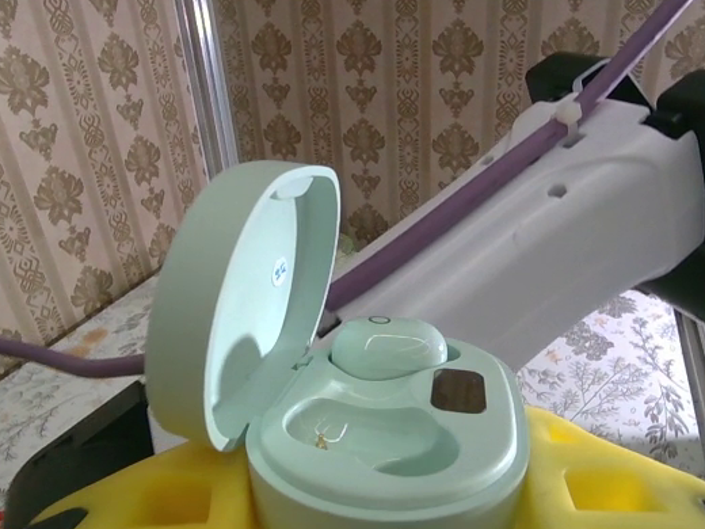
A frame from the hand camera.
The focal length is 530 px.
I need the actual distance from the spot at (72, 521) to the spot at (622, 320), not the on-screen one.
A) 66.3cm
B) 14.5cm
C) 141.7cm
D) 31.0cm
A
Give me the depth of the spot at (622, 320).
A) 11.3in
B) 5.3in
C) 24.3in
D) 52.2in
C
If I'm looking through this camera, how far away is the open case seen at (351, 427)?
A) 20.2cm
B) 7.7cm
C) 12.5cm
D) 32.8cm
B
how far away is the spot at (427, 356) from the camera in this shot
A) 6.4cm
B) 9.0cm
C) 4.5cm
B
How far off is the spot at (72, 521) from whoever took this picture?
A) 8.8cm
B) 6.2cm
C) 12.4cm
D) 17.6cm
B
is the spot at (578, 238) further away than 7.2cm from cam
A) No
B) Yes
B
